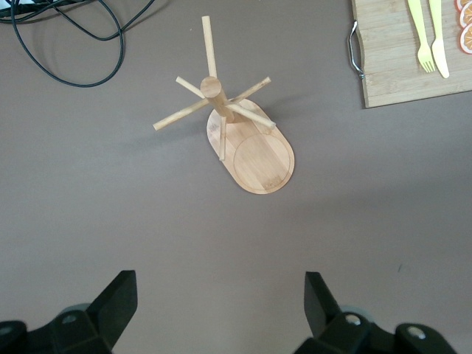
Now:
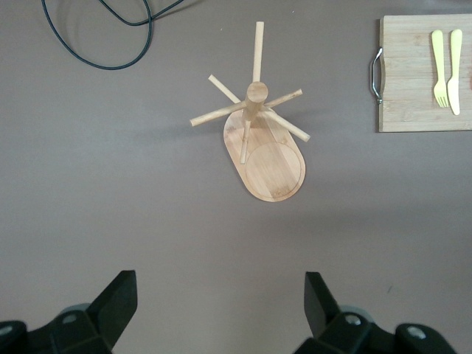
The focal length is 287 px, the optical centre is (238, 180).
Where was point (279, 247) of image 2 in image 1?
[279, 238]
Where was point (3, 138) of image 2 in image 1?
[2, 167]
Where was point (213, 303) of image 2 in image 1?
[221, 301]
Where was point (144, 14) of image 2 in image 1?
[114, 27]
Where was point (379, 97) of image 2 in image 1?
[361, 72]
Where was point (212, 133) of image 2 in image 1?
[196, 134]
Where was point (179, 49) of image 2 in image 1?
[153, 55]
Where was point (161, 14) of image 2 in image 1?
[130, 24]
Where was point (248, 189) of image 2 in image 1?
[240, 185]
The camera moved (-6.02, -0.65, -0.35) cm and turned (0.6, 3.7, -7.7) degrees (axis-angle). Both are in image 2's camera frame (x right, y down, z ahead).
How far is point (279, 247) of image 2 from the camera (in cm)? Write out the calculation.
Match in image 1: (279, 238)
Lens distortion: small
Without the rotation = (279, 238) rotated by (-0.6, -3.7, 7.7) degrees = (252, 244)
Shift in x = 252 − 279 = -27 px
Pixels from centre = 252 − 238 = 14 px
Depth = (focal length × move right − pixels from centre × move ahead) ÷ shift = (287 × (-6.02) − 14 × (-0.35)) ÷ (-27) = (-1727.74 − (-4.9)) ÷ (-27) = -1722.84 ÷ (-27) = 63.8 cm
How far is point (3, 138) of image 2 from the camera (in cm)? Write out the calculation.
Match in image 1: (2, 167)
Lens distortion: small
Without the rotation = (2, 167) rotated by (-0.6, -3.7, 7.7) degrees = (-27, 135)
Shift in x = -27 − 3 = -30 px
Pixels from centre = -27 − 238 = -265 px
Depth = (focal length × move right − pixels from centre × move ahead) ÷ shift = (287 × (-6.02) − (-265) × (-0.35)) ÷ (-30) = (-1727.74 − 92.75) ÷ (-30) = -1820.49 ÷ (-30) = 60.7 cm
